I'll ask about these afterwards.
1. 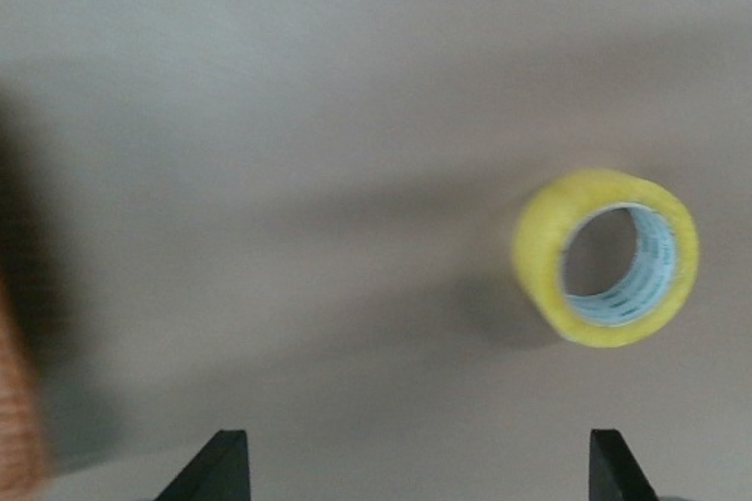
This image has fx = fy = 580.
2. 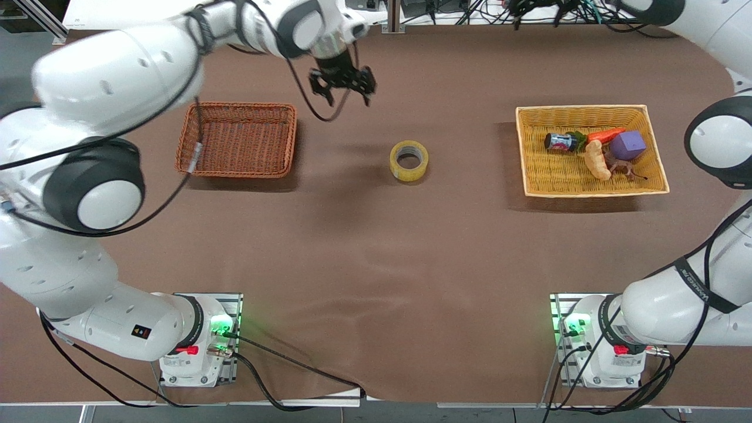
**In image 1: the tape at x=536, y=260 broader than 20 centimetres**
no

